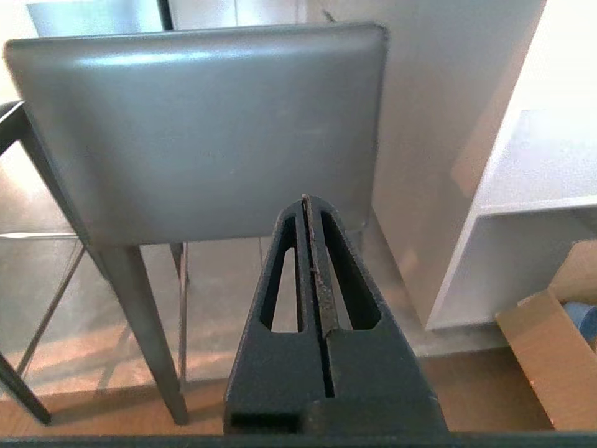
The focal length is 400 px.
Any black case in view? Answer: No.
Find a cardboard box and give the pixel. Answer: (551, 355)
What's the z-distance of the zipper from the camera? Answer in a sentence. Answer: This photo doesn't show any zipper.
